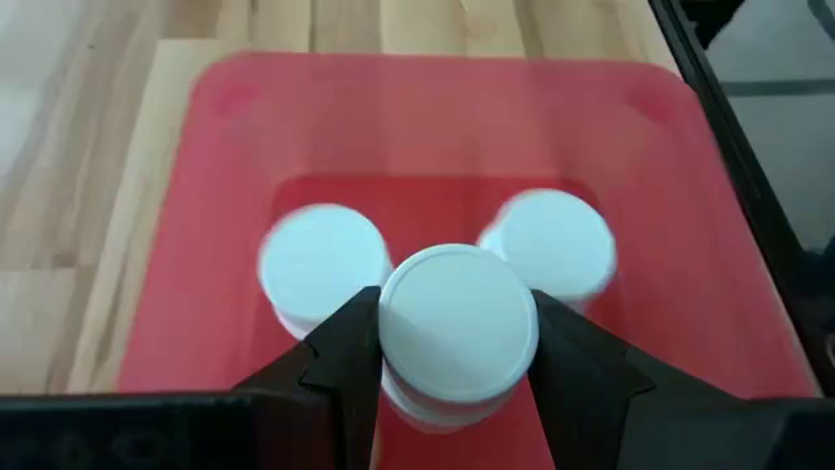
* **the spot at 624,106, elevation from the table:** 53 millimeters
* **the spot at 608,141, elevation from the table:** 33 millimeters
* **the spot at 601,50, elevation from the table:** 0 millimeters
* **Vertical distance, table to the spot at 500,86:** 55 millimeters
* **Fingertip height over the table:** 76 millimeters
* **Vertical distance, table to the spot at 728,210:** 64 millimeters
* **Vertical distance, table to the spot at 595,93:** 55 millimeters
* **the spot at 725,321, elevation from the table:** 49 millimeters
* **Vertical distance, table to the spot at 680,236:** 42 millimeters
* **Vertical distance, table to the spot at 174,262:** 57 millimeters
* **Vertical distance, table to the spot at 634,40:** 0 millimeters
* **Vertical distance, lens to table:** 182 millimeters
